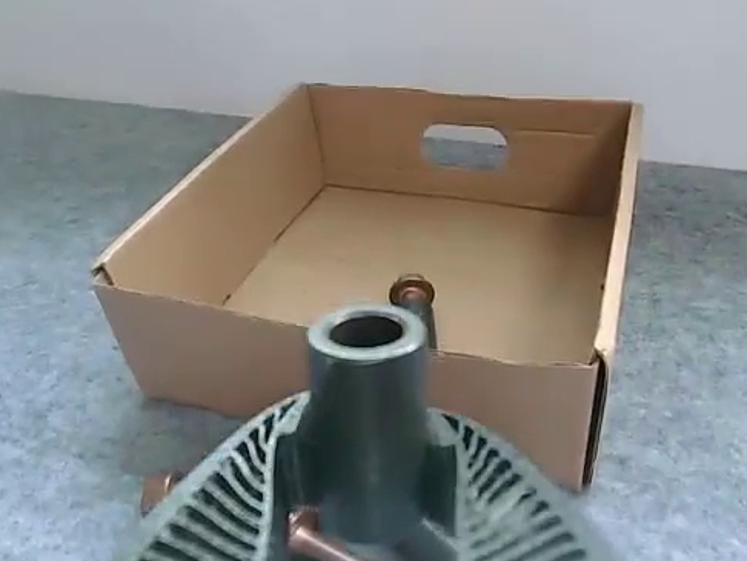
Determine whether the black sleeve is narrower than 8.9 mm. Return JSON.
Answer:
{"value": false}
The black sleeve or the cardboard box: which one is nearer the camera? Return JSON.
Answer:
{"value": "black sleeve"}
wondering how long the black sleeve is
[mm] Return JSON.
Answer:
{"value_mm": 38}
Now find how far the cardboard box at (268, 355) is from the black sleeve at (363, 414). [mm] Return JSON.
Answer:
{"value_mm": 143}
